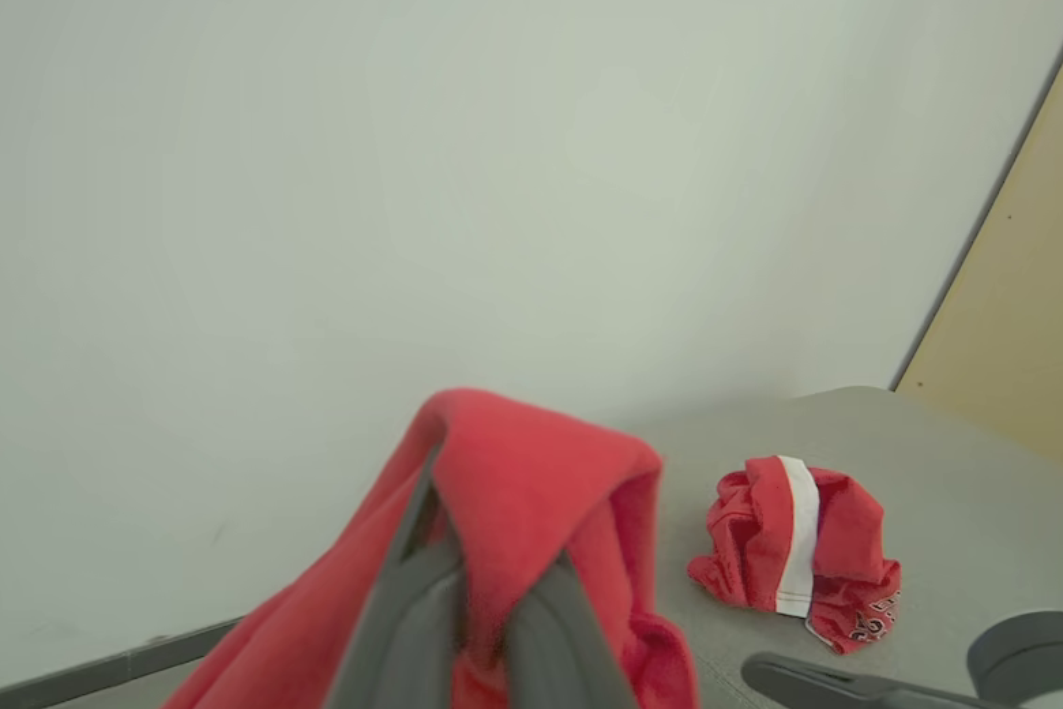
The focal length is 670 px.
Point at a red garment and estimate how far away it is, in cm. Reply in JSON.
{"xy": [793, 562], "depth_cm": 56.3}
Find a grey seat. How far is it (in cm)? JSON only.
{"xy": [1011, 537], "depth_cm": 84.2}
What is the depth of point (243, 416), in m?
0.75
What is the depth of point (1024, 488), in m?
1.02
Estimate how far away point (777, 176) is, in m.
1.14
